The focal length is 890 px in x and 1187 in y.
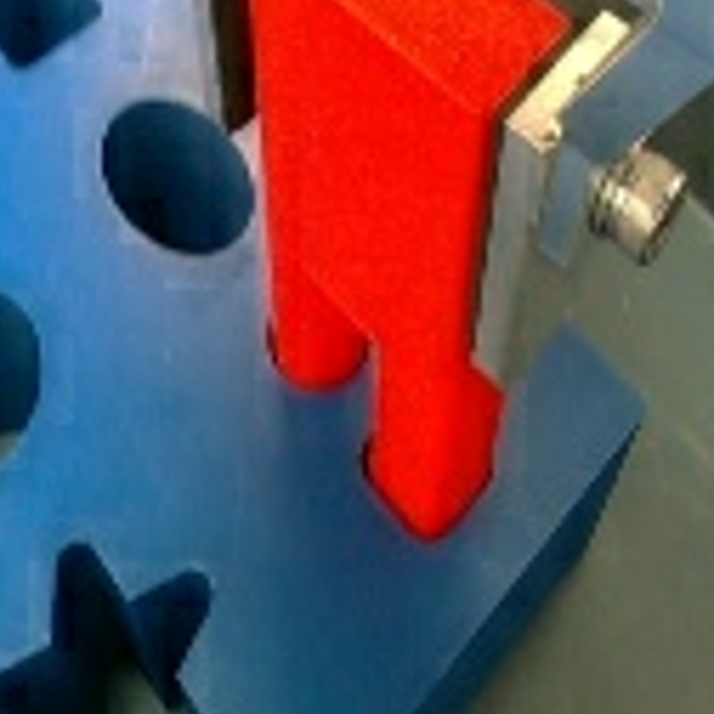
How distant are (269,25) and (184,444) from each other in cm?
7.8

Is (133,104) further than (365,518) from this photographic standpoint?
Yes

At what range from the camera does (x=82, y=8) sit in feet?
0.85

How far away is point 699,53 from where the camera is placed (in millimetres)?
94

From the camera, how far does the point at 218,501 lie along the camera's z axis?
0.18 meters

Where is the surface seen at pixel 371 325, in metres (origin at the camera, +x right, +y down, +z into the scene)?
(0.002, -0.004, 0.156)

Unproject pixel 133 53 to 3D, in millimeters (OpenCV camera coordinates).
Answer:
(-61, -62, 240)

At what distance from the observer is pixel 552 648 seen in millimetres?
224

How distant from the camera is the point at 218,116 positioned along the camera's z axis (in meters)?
0.16

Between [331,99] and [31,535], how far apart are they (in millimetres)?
96

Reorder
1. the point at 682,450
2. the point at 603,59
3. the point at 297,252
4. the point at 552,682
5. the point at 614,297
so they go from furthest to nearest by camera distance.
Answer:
the point at 614,297, the point at 682,450, the point at 552,682, the point at 297,252, the point at 603,59

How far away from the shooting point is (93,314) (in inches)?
8.05

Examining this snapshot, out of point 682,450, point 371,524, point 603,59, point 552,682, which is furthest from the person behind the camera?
point 682,450

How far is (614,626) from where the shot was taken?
0.23 m

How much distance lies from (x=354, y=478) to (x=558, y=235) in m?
0.09

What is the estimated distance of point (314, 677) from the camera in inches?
6.73

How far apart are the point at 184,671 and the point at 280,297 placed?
5.9 cm

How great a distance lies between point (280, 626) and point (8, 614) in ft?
0.18

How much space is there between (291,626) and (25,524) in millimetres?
58

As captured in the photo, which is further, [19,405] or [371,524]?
[19,405]

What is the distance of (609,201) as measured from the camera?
108 mm

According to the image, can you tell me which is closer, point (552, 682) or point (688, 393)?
point (552, 682)

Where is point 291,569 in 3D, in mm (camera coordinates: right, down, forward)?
(-13, 33, 180)
